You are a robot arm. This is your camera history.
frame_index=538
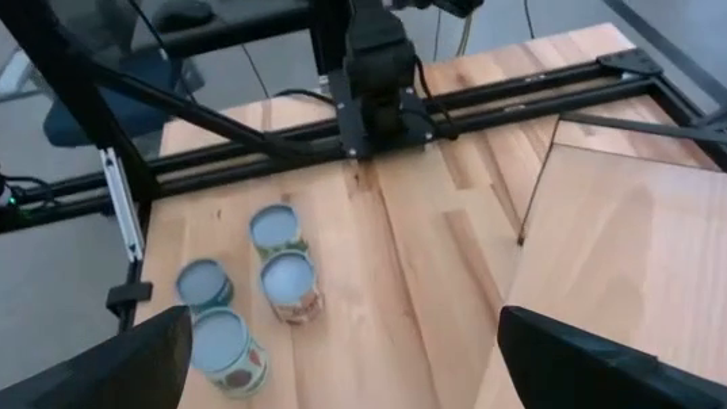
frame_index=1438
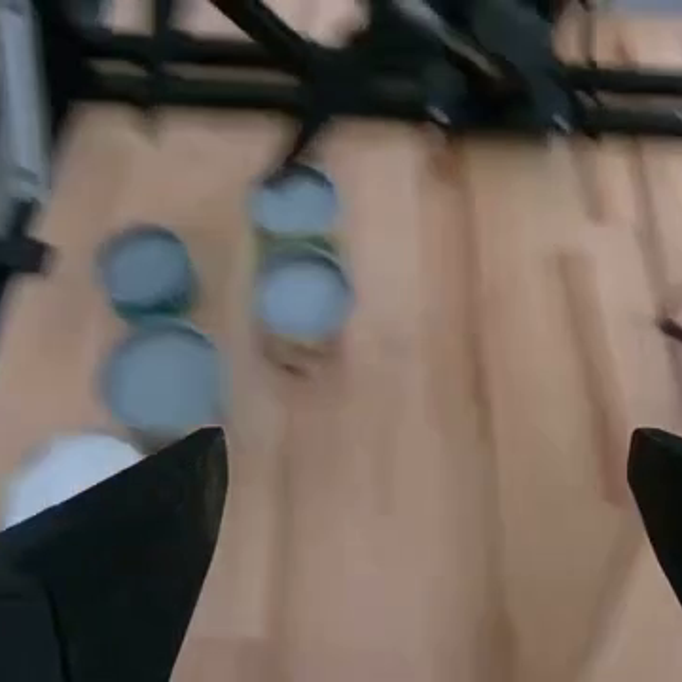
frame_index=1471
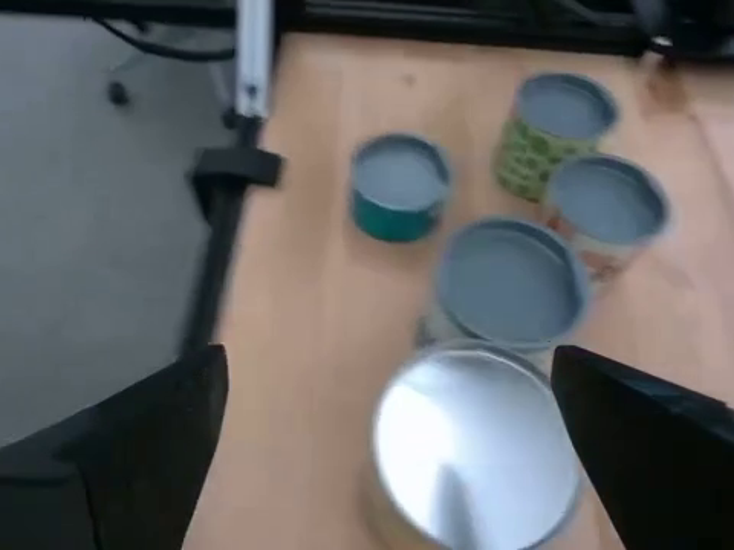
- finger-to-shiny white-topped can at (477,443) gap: 6.6 cm.
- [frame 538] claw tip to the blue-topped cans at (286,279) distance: 36.6 cm.
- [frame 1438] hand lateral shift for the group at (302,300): Left 6.0 cm.
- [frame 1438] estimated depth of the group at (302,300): 38.3 cm.
